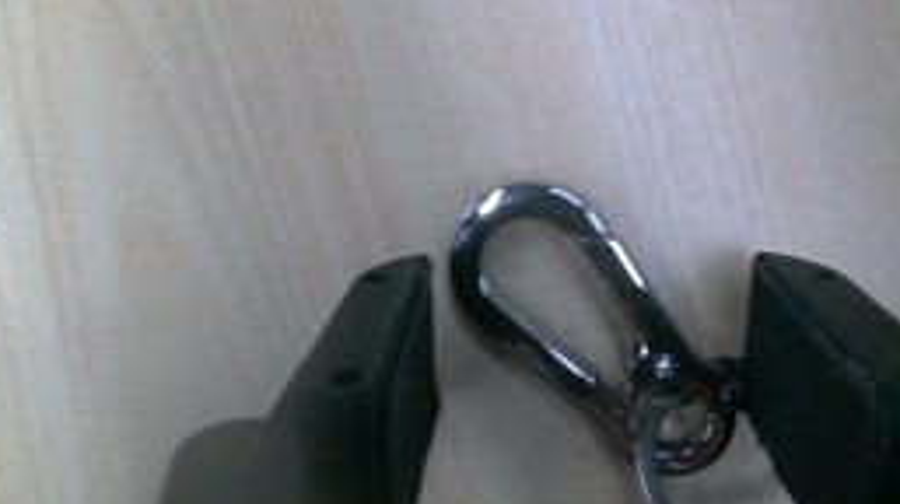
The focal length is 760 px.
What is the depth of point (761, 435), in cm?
8.9
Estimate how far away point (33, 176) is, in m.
0.109
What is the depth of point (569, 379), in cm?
11.0
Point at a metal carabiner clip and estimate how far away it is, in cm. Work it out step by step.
Pixel: (667, 376)
Edges: (472, 206), (720, 453)
Size in pixels = sqrt((720 - 472)^2 + (453 - 206)^2) = 350 px
Actual size ≈ 5.1 cm
Depth = focal length * actual size / size in pixels = 760 * 5.1 / 350 = 11.1 cm
